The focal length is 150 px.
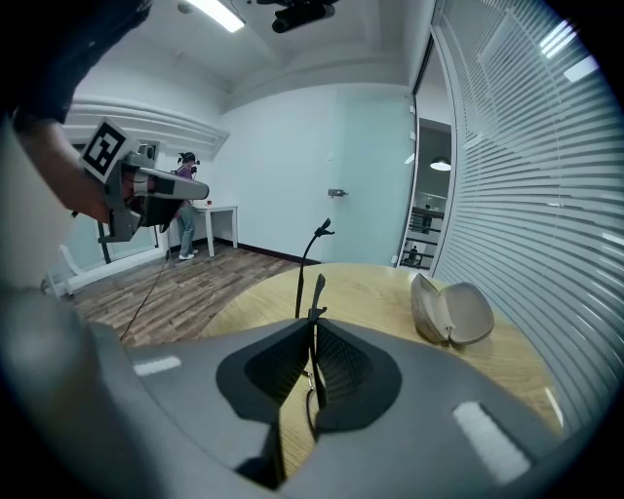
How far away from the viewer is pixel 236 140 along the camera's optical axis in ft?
6.584

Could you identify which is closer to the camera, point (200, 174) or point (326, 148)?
point (326, 148)

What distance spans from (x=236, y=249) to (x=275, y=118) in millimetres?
2136

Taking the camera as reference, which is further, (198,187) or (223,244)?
(223,244)

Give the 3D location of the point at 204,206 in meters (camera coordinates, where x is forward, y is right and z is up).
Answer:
(1.914, -1.675, 0.619)

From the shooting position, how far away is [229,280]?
146.7 cm

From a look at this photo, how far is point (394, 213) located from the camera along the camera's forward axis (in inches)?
58.10

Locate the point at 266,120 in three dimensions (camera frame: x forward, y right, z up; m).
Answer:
(1.742, -0.705, 1.871)

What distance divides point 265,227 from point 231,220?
0.768m

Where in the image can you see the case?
(449,310)

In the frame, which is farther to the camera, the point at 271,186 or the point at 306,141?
the point at 271,186

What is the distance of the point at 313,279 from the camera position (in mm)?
334

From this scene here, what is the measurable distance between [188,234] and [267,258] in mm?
1218

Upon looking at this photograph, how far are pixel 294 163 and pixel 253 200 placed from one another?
33.43 inches

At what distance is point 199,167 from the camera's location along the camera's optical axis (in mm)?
2135

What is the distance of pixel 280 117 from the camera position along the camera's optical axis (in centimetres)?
166.4

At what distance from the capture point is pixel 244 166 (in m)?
2.053

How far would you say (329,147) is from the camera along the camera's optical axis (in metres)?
1.563
